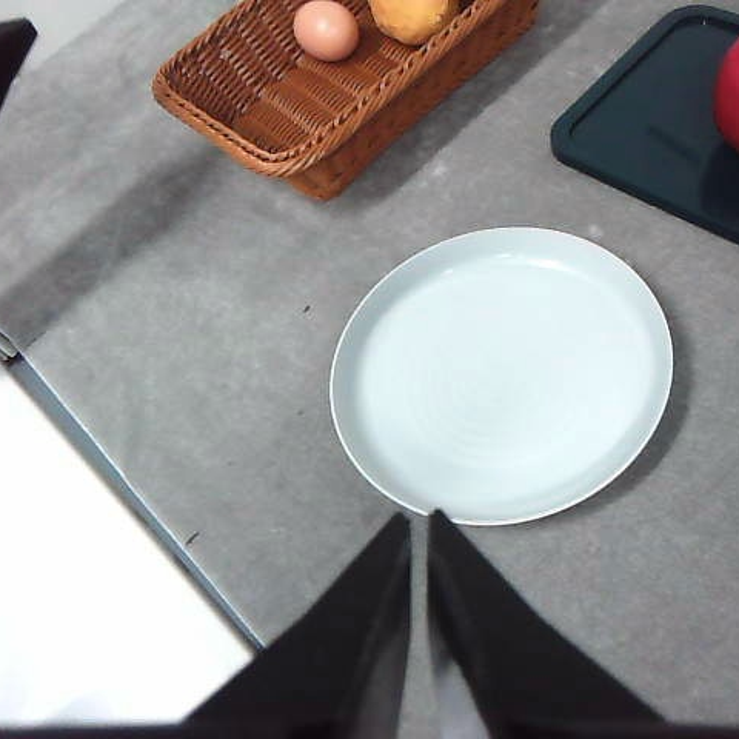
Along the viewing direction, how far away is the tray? Roughly 43 centimeters.
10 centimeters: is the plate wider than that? yes
